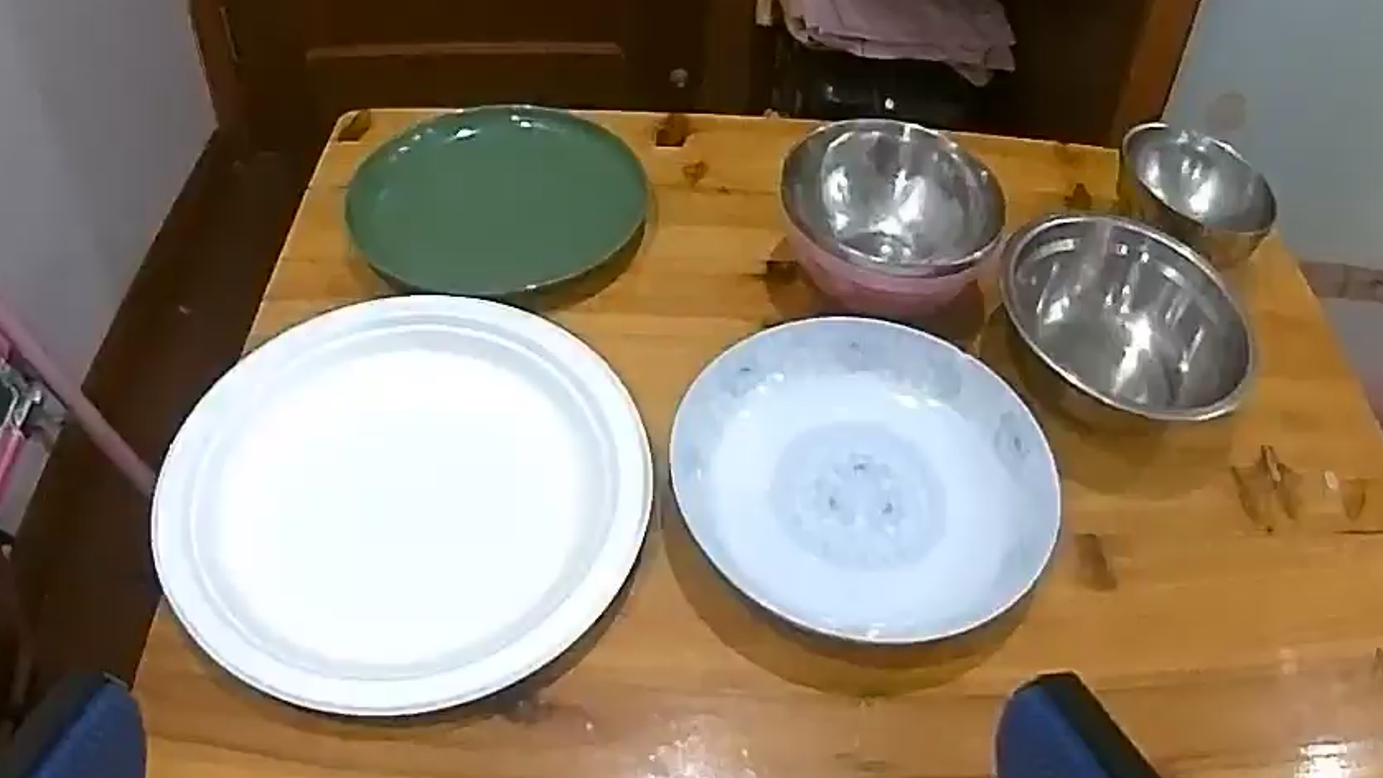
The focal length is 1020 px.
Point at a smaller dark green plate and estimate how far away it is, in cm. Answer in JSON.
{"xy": [482, 201], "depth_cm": 59.8}
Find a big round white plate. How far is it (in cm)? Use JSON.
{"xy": [407, 500], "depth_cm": 46.5}
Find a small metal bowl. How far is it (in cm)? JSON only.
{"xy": [1123, 322], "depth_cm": 50.6}
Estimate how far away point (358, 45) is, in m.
1.622
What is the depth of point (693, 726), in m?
0.388
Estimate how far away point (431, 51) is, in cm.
162.4
